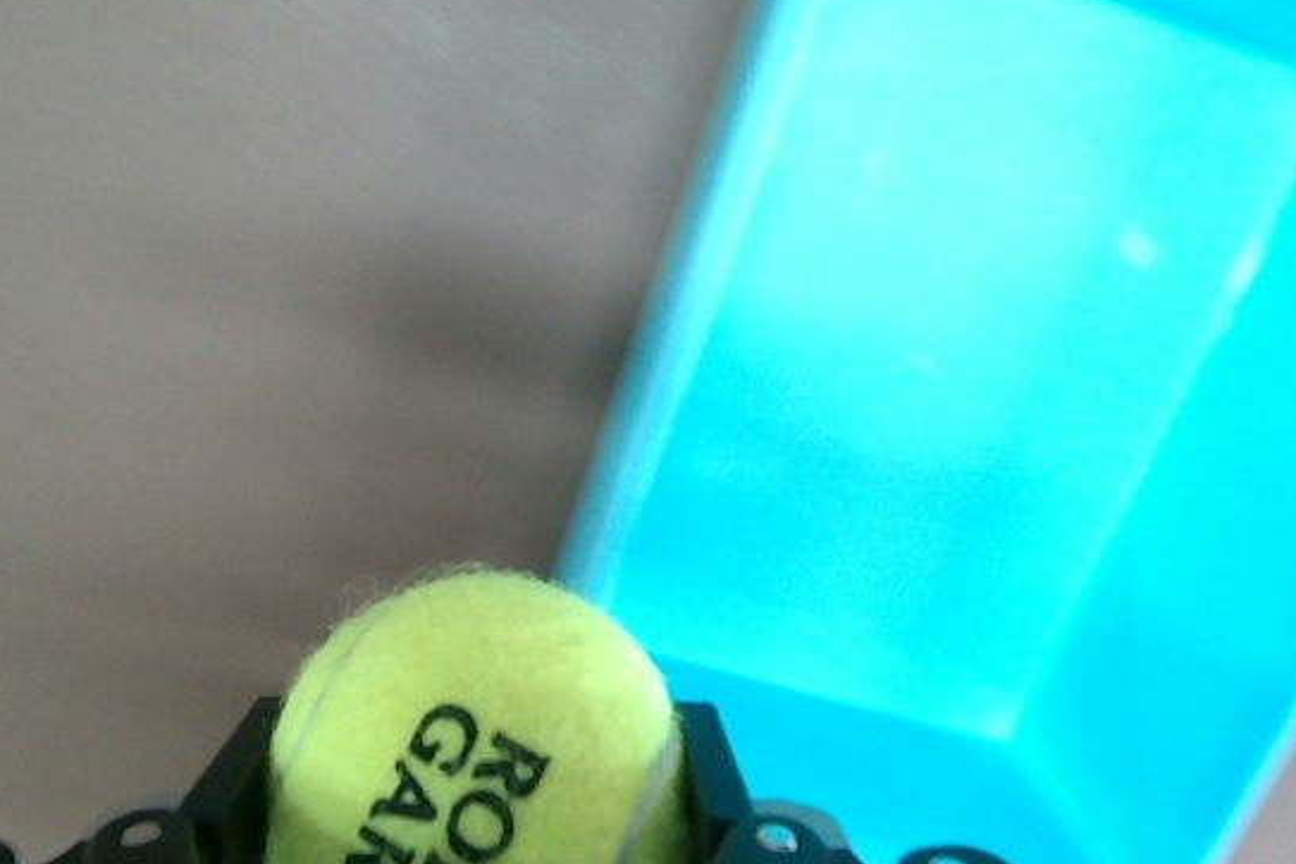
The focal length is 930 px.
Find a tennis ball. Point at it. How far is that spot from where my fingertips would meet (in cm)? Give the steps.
Where the fingertips would meet: pixel (491, 745), depth ≈ 16.4 cm
Tennis ball: pixel (480, 764), depth ≈ 12.6 cm
Forward = object depth - fingertip depth = 12.6 - 16.4 = -3.8 cm
Right of the fingertips ≈ 0.1 cm
Down from the fingertips ≈ -1.1 cm
Total distance = √(forward² + right² + down²) = √((-3.8)² + 0.1² + (-1.1)²) = 4.0 cm
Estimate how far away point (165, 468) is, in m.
0.36
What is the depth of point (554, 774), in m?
0.13
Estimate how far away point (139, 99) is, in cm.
32.7
